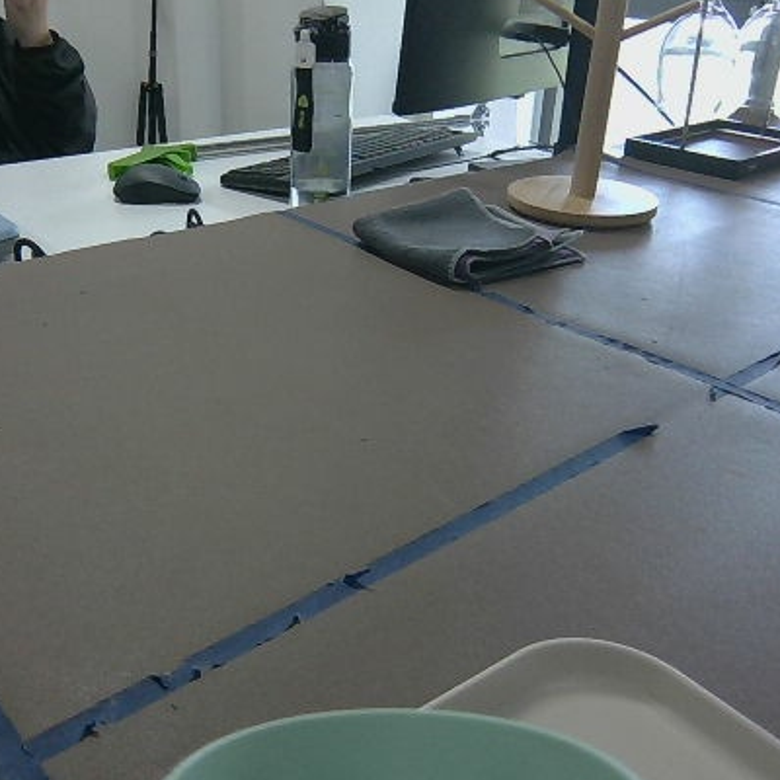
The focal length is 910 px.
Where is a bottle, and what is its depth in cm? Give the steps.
Pixel: (322, 34)
Edges: (293, 106), (350, 106)
Size in pixels = 350 - 293 = 57 px
Real size ≈ 6.2 cm
Depth = focal length * real size / size in pixels = 910 * 6.2 / 57 = 99.0 cm
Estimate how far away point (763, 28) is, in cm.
104.0
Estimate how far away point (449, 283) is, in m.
0.615
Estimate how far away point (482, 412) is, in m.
0.453
